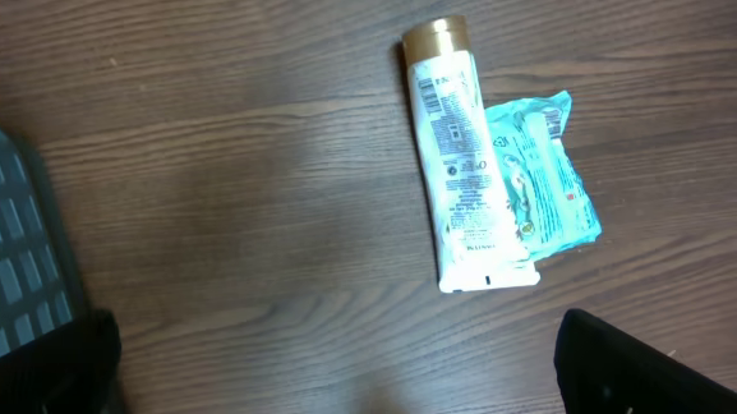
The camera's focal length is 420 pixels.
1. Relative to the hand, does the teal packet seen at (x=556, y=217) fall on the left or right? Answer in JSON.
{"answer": "right"}
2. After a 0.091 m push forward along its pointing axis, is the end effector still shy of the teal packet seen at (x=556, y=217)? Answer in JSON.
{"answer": true}
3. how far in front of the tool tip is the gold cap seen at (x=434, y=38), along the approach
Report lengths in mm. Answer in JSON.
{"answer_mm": 240}
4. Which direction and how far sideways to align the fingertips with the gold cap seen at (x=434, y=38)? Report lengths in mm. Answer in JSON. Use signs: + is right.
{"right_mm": 75}
